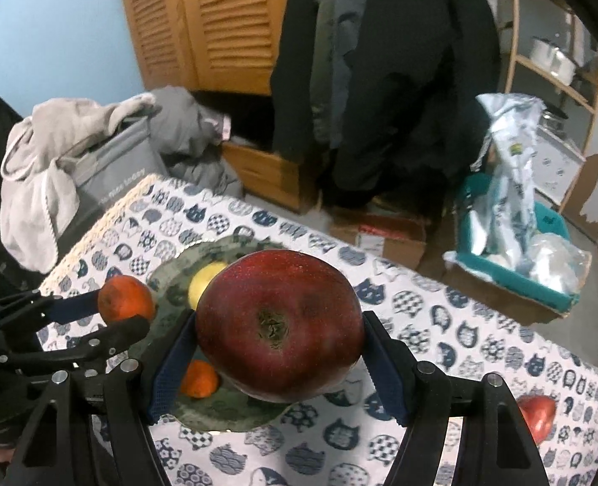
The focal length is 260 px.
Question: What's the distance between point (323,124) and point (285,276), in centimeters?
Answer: Looks like 50.0 centimeters.

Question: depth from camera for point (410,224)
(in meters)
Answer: I'd say 0.704 meters.

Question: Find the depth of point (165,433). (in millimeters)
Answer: I'd say 210 millimeters.

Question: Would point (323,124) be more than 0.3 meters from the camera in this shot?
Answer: yes

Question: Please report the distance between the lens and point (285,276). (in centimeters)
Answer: About 9.5 centimeters from the camera.

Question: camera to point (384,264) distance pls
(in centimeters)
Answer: I'd say 34.3 centimeters.

